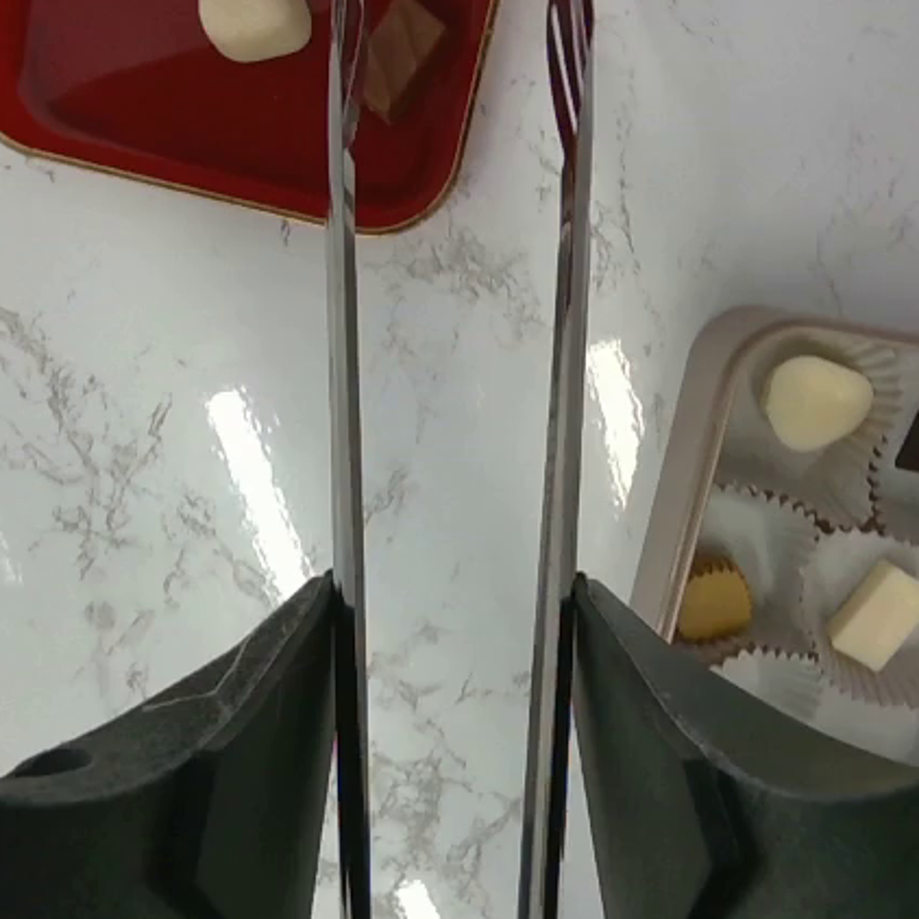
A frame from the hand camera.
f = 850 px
Input: Suppose the image is mirrored across its horizontal midline. Is the red tray at [88, 66] then left or right of centre? Answer in JSON.
Output: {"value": "left"}
Input: Starting at the middle of the photo, does the path to the red tray at [88, 66] head towards or away from the left border? Answer in JSON.
Output: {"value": "towards"}
